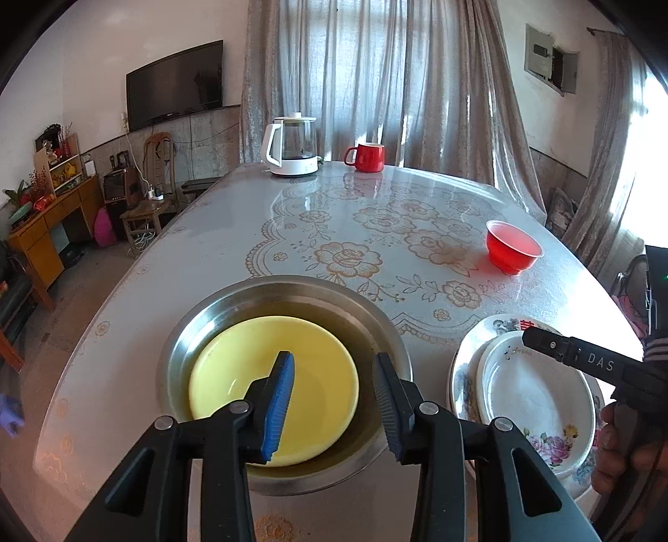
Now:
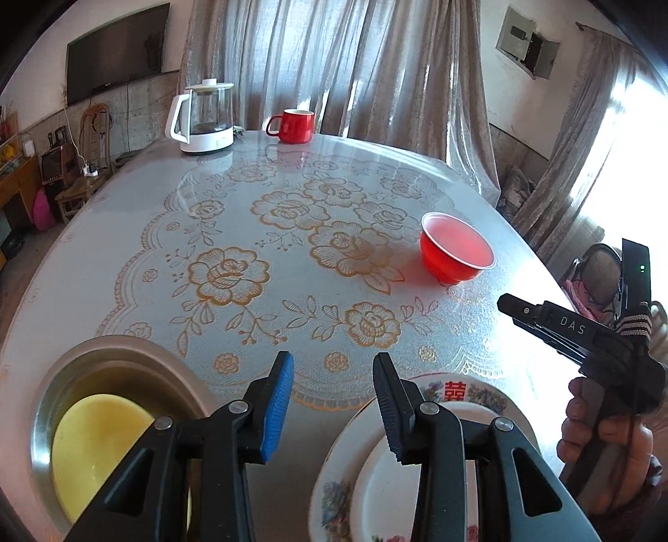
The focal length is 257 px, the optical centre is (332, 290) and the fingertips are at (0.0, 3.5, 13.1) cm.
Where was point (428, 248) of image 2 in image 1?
[493, 244]
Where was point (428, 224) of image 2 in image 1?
[491, 227]
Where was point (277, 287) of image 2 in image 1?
[389, 268]
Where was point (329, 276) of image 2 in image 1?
[425, 263]
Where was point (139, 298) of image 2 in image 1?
[275, 270]
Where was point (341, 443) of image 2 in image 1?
[459, 356]
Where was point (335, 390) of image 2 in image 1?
[444, 331]
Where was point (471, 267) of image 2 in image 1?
[528, 256]
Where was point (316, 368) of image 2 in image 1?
[428, 317]
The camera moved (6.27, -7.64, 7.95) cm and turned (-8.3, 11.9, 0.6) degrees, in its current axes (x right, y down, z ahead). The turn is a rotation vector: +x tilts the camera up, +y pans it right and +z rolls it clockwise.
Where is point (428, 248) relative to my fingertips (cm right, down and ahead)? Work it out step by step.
Same point in image 1: (493, 244)
Lens distortion: too large to triangulate
Depth by eye: about 29.9 cm
Right of the camera: about 11.9 cm
Down from the camera: about -5.2 cm
From the fingertips = (right, down, depth) - fingertips = (11.9, -5.2, 29.9) - (0.0, 3.5, 13.1) = (11.9, -8.7, 16.8) cm
Would closing now pinch that exact spot? no
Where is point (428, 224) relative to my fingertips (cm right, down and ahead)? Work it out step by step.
Same point in image 1: (491, 227)
Lens distortion: too large to triangulate
Depth by eye: about 32.2 cm
Right of the camera: about 13.1 cm
Down from the camera: about -8.9 cm
From the fingertips = (right, down, depth) - fingertips = (13.1, -8.9, 32.2) - (0.0, 3.5, 13.1) = (13.1, -12.4, 19.1) cm
Would closing now pinch that exact spot? no
